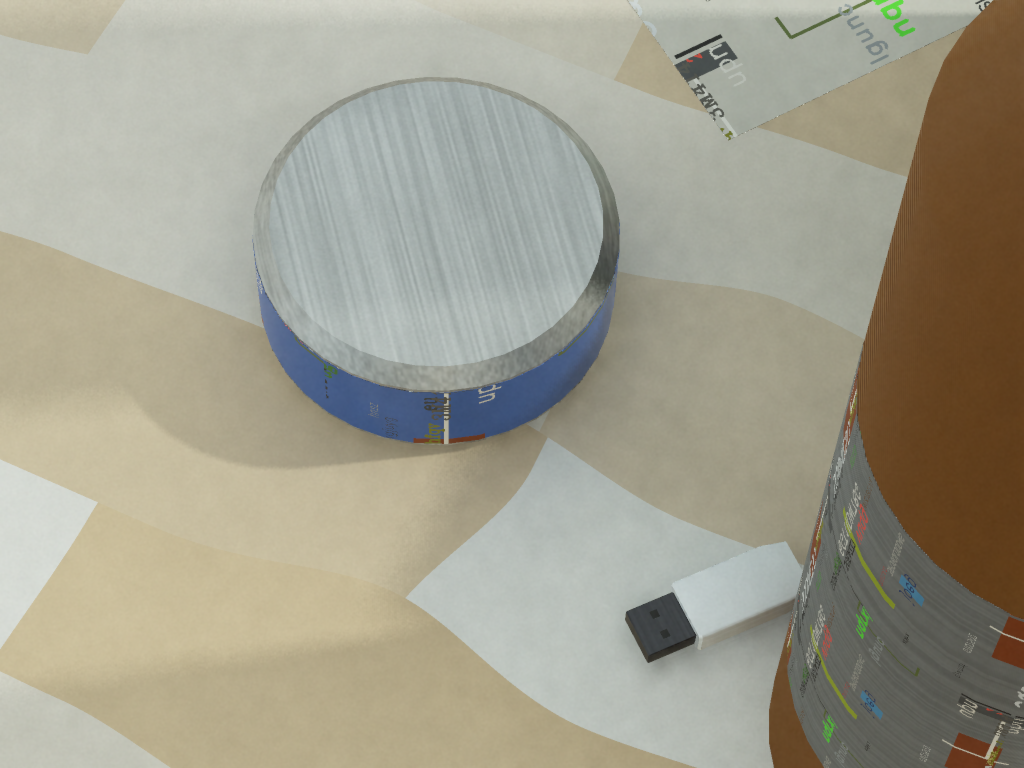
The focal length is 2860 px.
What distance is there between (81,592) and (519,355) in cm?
11.3

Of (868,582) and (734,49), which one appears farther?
(734,49)

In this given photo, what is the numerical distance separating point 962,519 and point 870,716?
94 millimetres

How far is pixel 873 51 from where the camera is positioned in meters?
0.726

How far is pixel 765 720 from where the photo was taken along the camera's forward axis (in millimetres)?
640

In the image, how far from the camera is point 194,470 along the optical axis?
0.666m

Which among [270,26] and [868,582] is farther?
[270,26]

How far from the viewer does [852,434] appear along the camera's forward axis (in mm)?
507

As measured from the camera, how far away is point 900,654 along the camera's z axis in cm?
52.3

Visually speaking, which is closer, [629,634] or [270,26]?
[629,634]

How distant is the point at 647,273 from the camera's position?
69.4cm

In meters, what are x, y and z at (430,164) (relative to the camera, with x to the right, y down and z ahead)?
(-0.019, -0.051, 0.666)

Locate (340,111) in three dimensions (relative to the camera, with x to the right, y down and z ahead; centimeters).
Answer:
(-4.0, -6.4, 67.3)

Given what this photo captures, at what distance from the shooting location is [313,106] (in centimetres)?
71.5

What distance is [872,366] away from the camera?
484 mm

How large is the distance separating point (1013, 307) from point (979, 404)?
0.087 feet

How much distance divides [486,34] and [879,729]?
0.245 metres
